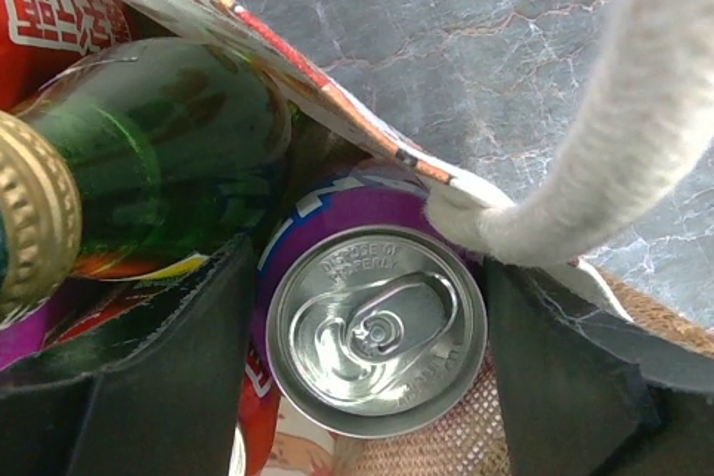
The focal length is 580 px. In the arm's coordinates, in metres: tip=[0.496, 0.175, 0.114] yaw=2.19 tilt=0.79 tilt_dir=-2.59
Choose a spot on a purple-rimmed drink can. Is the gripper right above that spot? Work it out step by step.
Purple-rimmed drink can: at (368, 328)
Going straight down, the gripper lands at: (369, 259)
Error right in the picture ≈ -0.001 m
Error up in the picture ≈ -0.012 m
Picture right, in the arm's axes = (cos(yaw), sin(yaw)) = (cos(2.19), sin(2.19)) = (-0.580, 0.814)
Picture up, in the arm's axes = (-sin(yaw), cos(yaw)) = (-0.814, -0.580)
Move = error right × picture right + error up × picture up = -0.001 × (-0.580, 0.814) + (-0.012) × (-0.814, -0.580) = (0.010, 0.006) m
Target = tip + move = (0.496, 0.175) + (0.010, 0.006) = (0.506, 0.181) m
Distance to move = √(0.010² + 0.006²) = 0.012 m
Lined up (within 0.02 m)? 0.012 < 0.02, so yes
